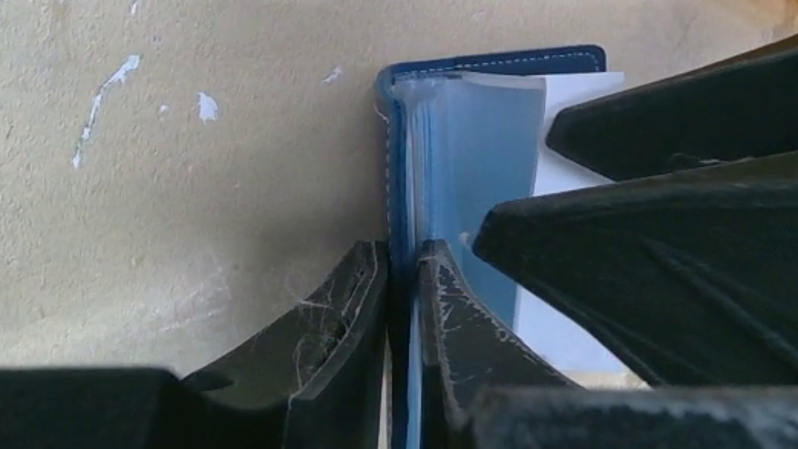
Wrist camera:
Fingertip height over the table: 5.4 centimeters
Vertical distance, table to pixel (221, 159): 0.0 centimeters
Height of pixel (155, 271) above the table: 0.0 centimeters
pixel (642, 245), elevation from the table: 10.0 centimeters
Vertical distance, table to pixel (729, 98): 7.9 centimeters
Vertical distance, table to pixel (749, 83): 8.3 centimeters
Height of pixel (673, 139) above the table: 6.6 centimeters
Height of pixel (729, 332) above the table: 11.2 centimeters
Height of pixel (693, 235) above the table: 10.8 centimeters
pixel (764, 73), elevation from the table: 8.6 centimeters
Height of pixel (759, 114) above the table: 8.4 centimeters
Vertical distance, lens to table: 17.8 centimeters
